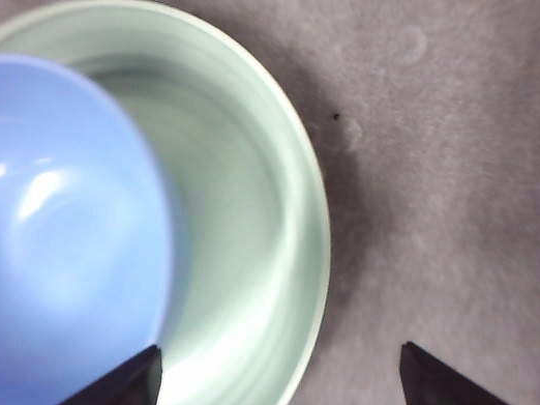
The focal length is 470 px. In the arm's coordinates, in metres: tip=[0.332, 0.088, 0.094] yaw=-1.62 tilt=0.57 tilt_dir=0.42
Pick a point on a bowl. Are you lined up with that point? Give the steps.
Bowl: at (33, 238)
Going straight down, the gripper lands at: (313, 346)
Gap right in the image ≈ -0.133 m
Gap up in the image ≈ 0.043 m
Image right, in the arm's axes = (cos(yaw), sin(yaw)) = (cos(-1.62), sin(-1.62)) = (-0.049, -0.999)
Image up, in the arm's axes = (-sin(yaw), cos(yaw)) = (0.999, -0.049)
Move = gap right · image right + gap up · image up = -0.133 · (-0.049, -0.999) + 0.043 · (0.999, -0.049) = (0.049, 0.131) m
Goal = tip + move = (0.332, 0.088) + (0.049, 0.131) = (0.381, 0.219) m
Length of the move = √(0.049² + 0.131²) = 0.140 m
Lined up (within 0.02 m)? 0.140 ≥ 0.02, so no
